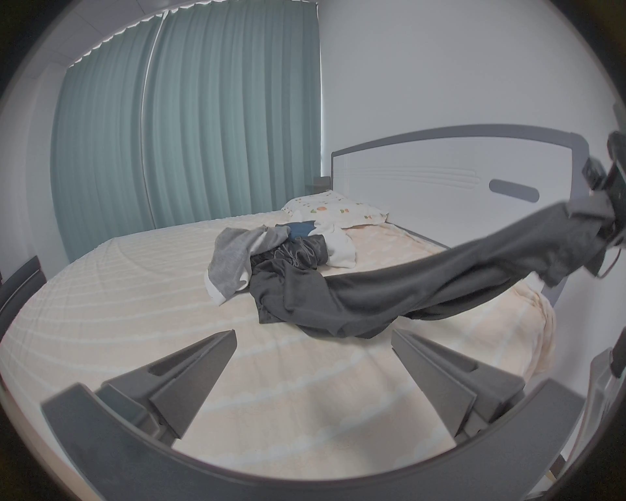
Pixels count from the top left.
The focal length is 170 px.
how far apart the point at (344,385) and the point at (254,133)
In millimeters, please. 1751 mm
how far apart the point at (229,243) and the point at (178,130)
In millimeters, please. 1548 mm
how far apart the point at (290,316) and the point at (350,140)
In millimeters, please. 1189 mm
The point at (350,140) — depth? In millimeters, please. Roughly 1028 mm.
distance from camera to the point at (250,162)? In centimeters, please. Depth: 139.4 cm.
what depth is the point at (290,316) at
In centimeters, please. I'd say 28.1 cm.
